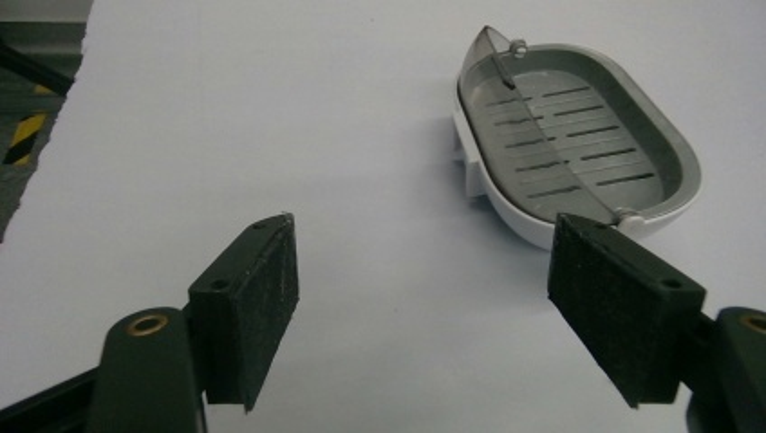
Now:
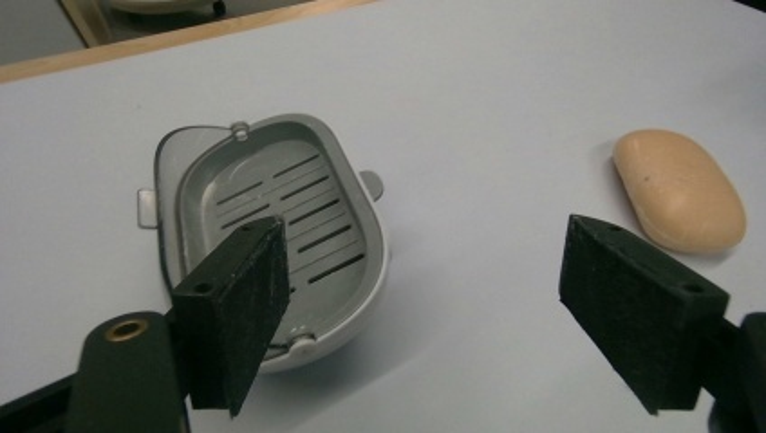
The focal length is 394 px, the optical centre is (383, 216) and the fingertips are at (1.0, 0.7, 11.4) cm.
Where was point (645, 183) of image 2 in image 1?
out of view
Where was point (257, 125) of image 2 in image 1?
[536, 47]
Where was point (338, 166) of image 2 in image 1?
[634, 95]
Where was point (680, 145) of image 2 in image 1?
out of view
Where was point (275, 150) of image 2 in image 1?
[543, 75]
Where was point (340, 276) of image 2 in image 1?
[631, 186]
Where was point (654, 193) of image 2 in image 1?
out of view
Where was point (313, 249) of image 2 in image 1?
[598, 160]
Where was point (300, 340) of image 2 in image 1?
[632, 216]
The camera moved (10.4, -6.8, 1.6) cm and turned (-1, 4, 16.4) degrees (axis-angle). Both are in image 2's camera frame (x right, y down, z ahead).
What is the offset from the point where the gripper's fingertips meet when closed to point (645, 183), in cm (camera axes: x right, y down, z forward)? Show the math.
In image 1: out of view, so can't triangulate
Depth by eye: about 22.0 cm
Right of the camera: about 14.8 cm
Down from the camera: about -1.9 cm
From the fingertips = (right, down, depth) - fingertips = (14.8, -1.9, 22.0) - (1.0, 0.7, 11.4) = (13.8, -2.6, 10.6) cm
Between the fingers? no
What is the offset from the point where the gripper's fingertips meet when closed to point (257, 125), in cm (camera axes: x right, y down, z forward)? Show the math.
In image 1: (536, 47)
Lens distortion: small
Without the rotation = (536, 47) rotated by (1, -4, -16.4) degrees = (453, 10)
Disparity in x = 453 - 257 = 196 px
Pixels from centre = 453 - 383 = 70 px
Depth = (focal length * move right - pixels from centre * move ahead) / disparity = (394 * 10.4 - 70 * 1.6) / 196 = (4097.6 - 112) / 196 = 3985.6 / 196 = 20.3 cm
Right of the camera = (x - centre x) * depth / focal length = (257 - 383) * 20.3 / 394 = -6.5 cm
Down from the camera = (y - centre y) * depth / focal length = (125 - 216) * 20.3 / 394 = -4.7 cm
From the fingertips = (right, down, depth) - fingertips = (-6.5, -4.7, 20.3) - (1.0, 0.7, 11.4) = (-7.5, -5.4, 8.9) cm
Between the fingers? no
